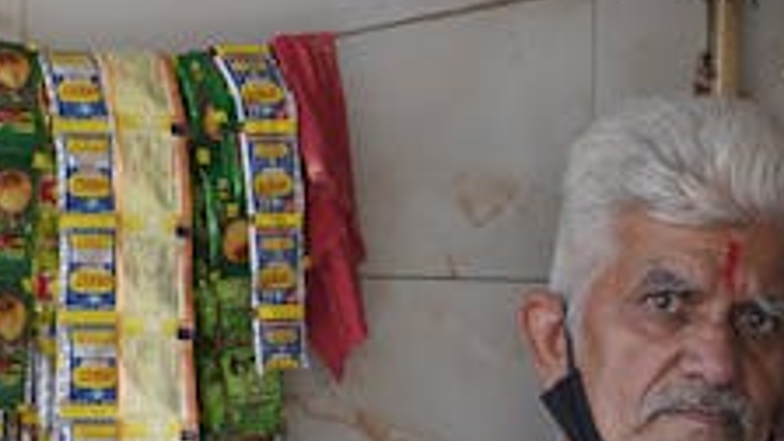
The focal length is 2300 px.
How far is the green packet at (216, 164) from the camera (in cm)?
247.7
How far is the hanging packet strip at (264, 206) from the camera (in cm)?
249.2
